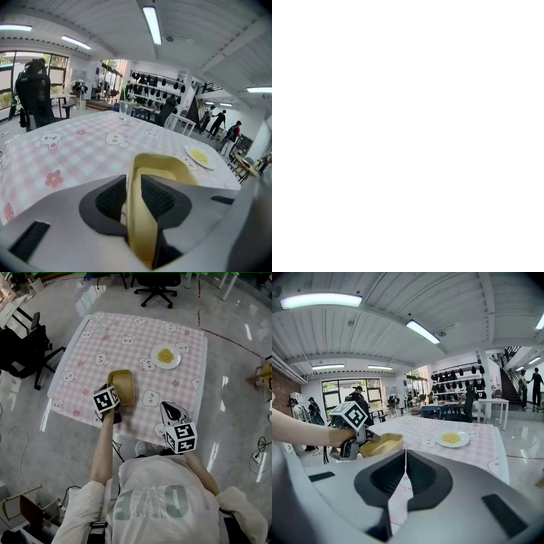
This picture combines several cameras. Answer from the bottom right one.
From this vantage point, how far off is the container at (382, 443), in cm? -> 33.5 cm
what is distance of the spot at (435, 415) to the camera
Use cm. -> 247.8 cm
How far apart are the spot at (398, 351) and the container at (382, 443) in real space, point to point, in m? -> 3.617 m
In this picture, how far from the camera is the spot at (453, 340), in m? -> 2.279 m
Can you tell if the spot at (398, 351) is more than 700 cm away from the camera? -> No
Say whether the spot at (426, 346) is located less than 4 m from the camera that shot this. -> Yes
